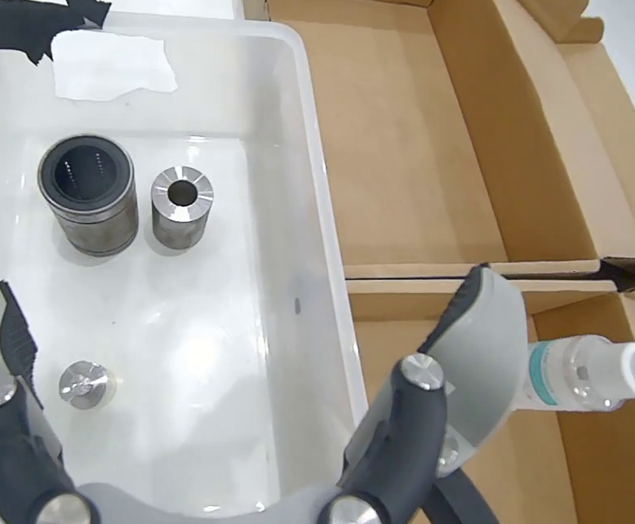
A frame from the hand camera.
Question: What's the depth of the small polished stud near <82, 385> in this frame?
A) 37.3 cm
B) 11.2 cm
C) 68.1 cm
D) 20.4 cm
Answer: D)

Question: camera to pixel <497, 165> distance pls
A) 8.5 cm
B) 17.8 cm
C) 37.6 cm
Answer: C)

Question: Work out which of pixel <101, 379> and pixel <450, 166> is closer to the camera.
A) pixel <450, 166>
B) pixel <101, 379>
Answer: B)

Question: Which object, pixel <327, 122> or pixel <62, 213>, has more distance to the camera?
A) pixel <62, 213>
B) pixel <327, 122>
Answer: B)

